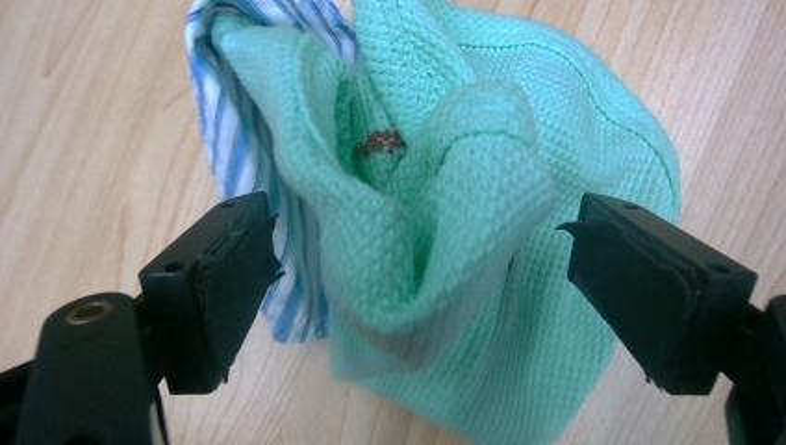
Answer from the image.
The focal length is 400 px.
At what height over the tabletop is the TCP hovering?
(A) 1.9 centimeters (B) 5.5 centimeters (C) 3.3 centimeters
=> C
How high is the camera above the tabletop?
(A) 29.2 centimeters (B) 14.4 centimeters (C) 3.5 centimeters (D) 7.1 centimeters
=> B
